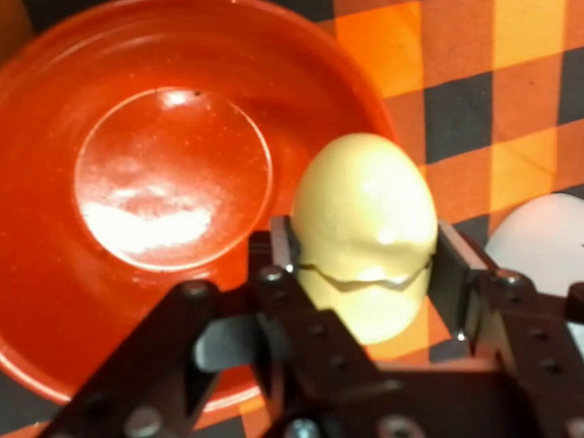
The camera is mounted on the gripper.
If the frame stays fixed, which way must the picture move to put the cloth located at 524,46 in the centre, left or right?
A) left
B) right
A
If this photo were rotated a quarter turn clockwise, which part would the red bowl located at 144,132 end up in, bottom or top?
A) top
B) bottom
A
